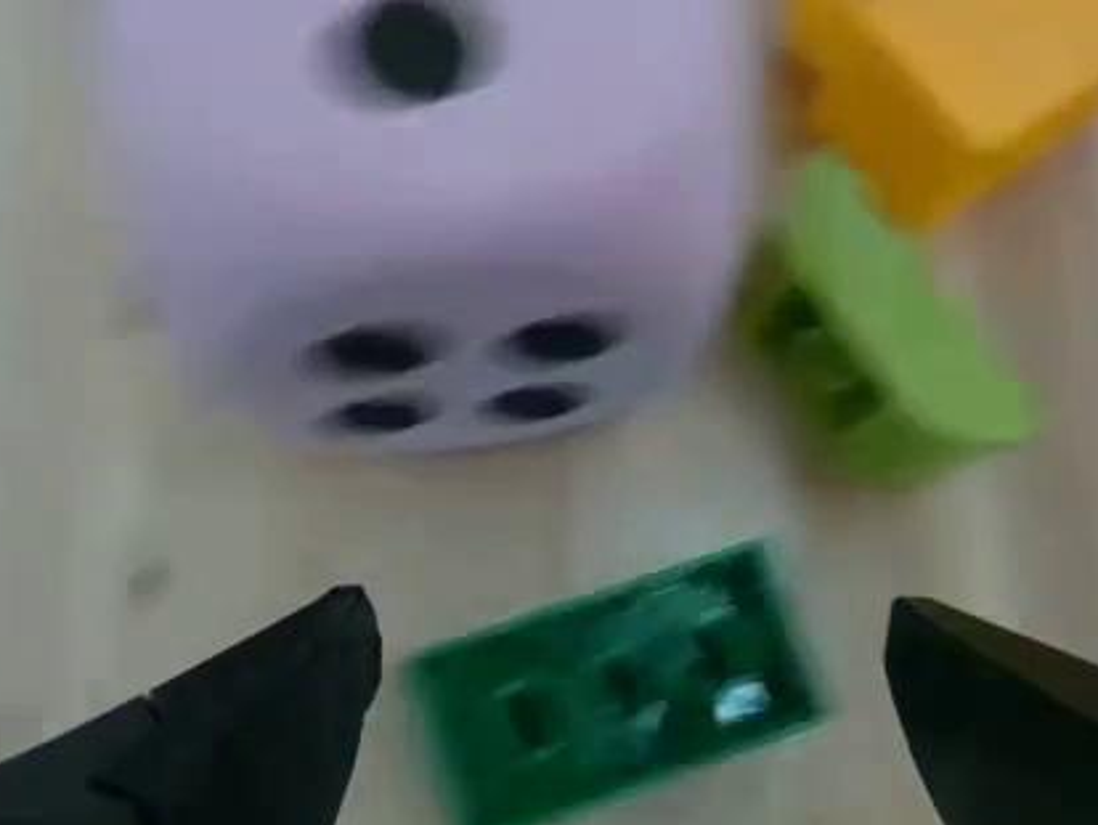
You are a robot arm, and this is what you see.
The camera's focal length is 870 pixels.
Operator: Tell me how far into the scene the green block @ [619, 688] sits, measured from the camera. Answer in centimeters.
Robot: 13.9cm
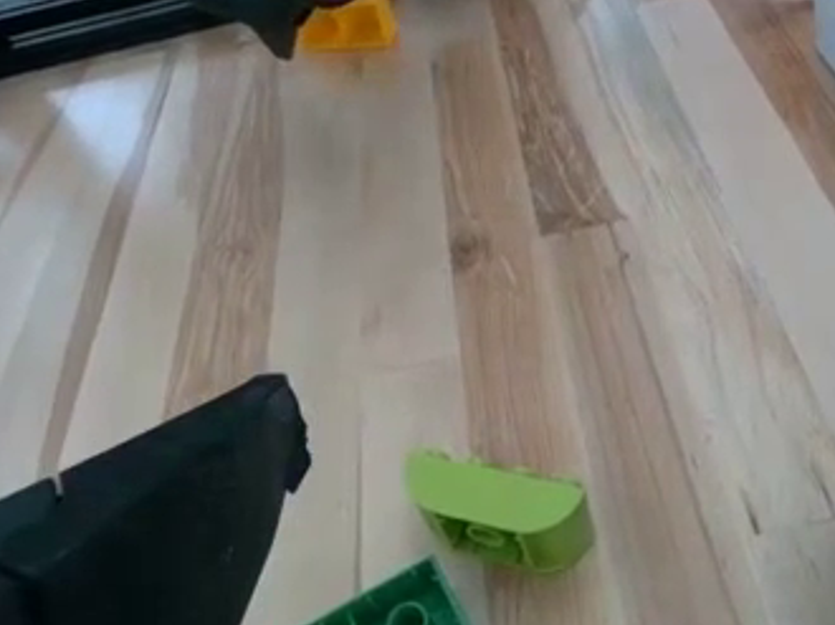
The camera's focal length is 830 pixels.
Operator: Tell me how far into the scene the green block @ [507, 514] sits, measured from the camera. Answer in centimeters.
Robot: 26.3cm
